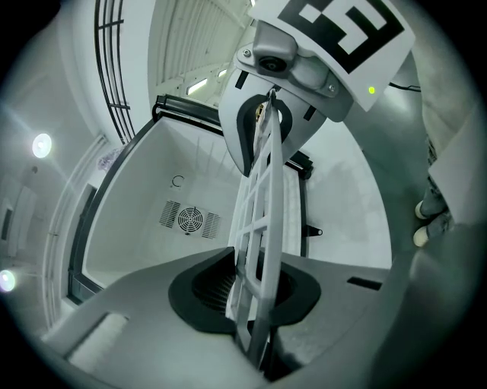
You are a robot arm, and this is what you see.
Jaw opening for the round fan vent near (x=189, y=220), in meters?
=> 0.081 meters
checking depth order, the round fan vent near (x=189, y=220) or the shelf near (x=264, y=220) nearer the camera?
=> The shelf
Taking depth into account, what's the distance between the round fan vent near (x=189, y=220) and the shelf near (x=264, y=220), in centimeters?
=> 34.0 centimeters
